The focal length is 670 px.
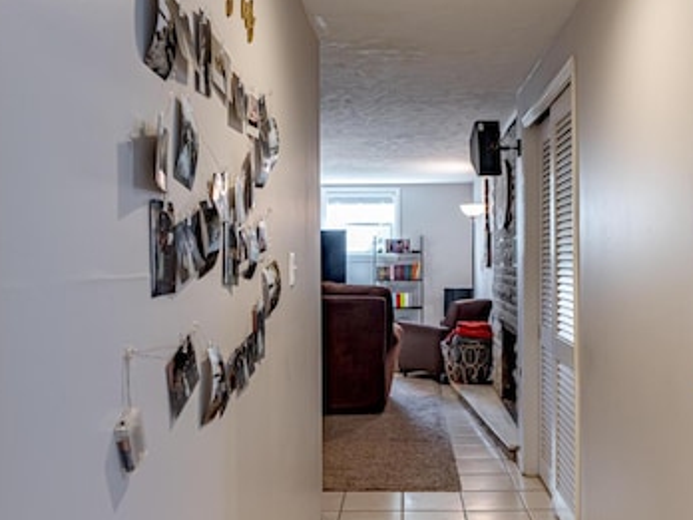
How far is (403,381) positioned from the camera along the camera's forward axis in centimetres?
668

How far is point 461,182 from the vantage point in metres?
8.83

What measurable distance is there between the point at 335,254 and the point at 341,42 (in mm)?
3914

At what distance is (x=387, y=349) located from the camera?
5.40 m

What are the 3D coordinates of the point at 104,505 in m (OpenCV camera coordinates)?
(-0.30, 0.30, 0.87)

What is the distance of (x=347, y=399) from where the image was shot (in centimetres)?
530

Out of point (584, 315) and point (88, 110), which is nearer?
point (88, 110)

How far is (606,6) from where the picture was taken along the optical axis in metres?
2.16

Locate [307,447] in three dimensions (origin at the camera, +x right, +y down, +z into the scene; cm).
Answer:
(-14, 72, 265)

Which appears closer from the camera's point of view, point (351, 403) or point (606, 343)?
point (606, 343)

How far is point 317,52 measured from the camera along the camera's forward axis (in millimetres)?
3006

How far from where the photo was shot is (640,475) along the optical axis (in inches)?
72.8

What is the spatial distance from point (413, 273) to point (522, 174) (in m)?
5.35

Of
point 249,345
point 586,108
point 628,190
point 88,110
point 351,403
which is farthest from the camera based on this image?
point 351,403

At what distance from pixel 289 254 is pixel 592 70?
126cm

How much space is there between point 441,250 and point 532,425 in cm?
549

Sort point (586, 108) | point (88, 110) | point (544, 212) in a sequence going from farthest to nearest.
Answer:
point (544, 212) > point (586, 108) > point (88, 110)

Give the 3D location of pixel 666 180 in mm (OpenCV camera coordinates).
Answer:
(810, -201, 1644)

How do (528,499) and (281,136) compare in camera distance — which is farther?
(528,499)

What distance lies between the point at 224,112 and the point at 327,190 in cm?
780

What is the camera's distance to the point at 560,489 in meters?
3.19

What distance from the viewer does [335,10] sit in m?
2.70

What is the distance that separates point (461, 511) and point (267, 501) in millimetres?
1786
